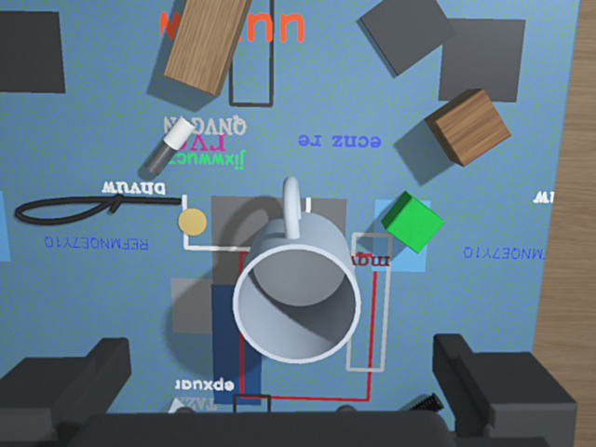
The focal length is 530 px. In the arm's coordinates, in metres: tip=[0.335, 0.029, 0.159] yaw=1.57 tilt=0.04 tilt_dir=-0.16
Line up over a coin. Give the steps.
Coin: pixel (192, 222)
Spot straight below the gripper: (296, 219)
Error right in the picture ~ -0.088 m
Error up in the picture ~ -0.021 m
Picture right, in the arm's axes = (cos(yaw), sin(yaw)) = (cos(1.57), sin(1.57)) = (0.001, 1.000)
Picture up, in the arm's axes = (-sin(yaw), cos(yaw)) = (-1.000, 0.001)
Move = error right * picture right + error up * picture up = -0.088 * (0.001, 1.000) + (-0.021) * (-1.000, 0.001) = (0.021, -0.088) m
Target = tip + move = (0.335, 0.029) + (0.021, -0.088) = (0.356, -0.059) m
Distance to move = sqrt(0.021**2 + (-0.088)**2) = 0.090 m
Lined up already (within 0.02 m)? 0.090 >= 0.02, so no
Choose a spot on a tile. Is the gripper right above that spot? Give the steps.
Tile: pixel (407, 30)
Spot straight below the gripper: (296, 219)
Error right in the picture ~ 0.082 m
Error up in the picture ~ 0.123 m
Picture right, in the arm's axes = (cos(yaw), sin(yaw)) = (cos(1.57), sin(1.57)) = (0.001, 1.000)
Picture up, in the arm's axes = (-sin(yaw), cos(yaw)) = (-1.000, 0.001)
Move = error right * picture right + error up * picture up = 0.082 * (0.001, 1.000) + 0.123 * (-1.000, 0.001) = (-0.123, 0.082) m
Target = tip + move = (0.335, 0.029) + (-0.123, 0.082) = (0.212, 0.111) m
Distance to move = sqrt((-0.123)**2 + 0.082**2) = 0.148 m
Lined up (within 0.02 m)? 0.148 >= 0.02, so no
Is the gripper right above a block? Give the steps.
Block: pixel (206, 43)
Spot straight below the gripper: (296, 219)
Error right in the picture ~ -0.063 m
Error up in the picture ~ 0.115 m
Picture right, in the arm's axes = (cos(yaw), sin(yaw)) = (cos(1.57), sin(1.57)) = (0.001, 1.000)
Picture up, in the arm's axes = (-sin(yaw), cos(yaw)) = (-1.000, 0.001)
Move = error right * picture right + error up * picture up = -0.063 * (0.001, 1.000) + 0.115 * (-1.000, 0.001) = (-0.115, -0.063) m
Target = tip + move = (0.335, 0.029) + (-0.115, -0.063) = (0.220, -0.034) m
Distance to move = sqrt((-0.115)**2 + (-0.063)**2) = 0.131 m
Lined up (within 0.02 m)? 0.131 >= 0.02, so no
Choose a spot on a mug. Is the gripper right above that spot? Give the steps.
Mug: pixel (297, 286)
Spot straight below the gripper: (296, 219)
Error right in the picture ~ -0.003 m
Error up in the picture ~ -0.077 m
Picture right, in the arm's axes = (cos(yaw), sin(yaw)) = (cos(1.57), sin(1.57)) = (0.001, 1.000)
Picture up, in the arm's axes = (-sin(yaw), cos(yaw)) = (-1.000, 0.001)
Move = error right * picture right + error up * picture up = -0.003 * (0.001, 1.000) + (-0.077) * (-1.000, 0.001) = (0.077, -0.003) m
Target = tip + move = (0.335, 0.029) + (0.077, -0.003) = (0.412, 0.026) m
Distance to move = sqrt(0.077**2 + (-0.003)**2) = 0.077 m
Lined up (within 0.02 m)? 0.077 >= 0.02, so no
